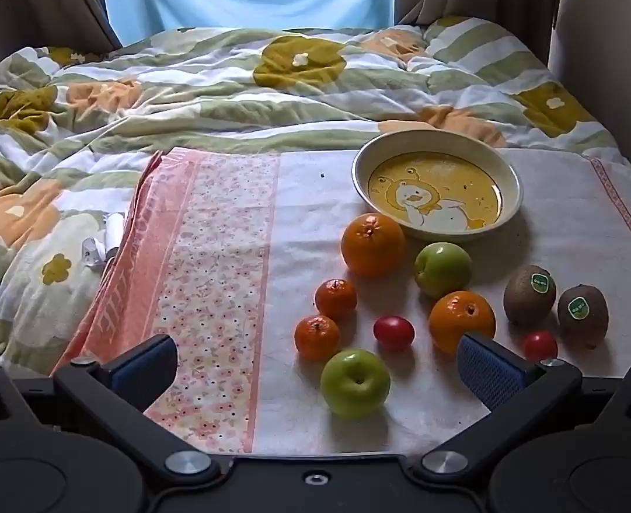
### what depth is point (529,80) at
104.0 cm

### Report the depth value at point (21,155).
89.6 cm

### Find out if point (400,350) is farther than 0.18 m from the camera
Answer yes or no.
yes

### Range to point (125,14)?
145.7 cm

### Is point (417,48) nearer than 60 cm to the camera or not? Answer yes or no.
no

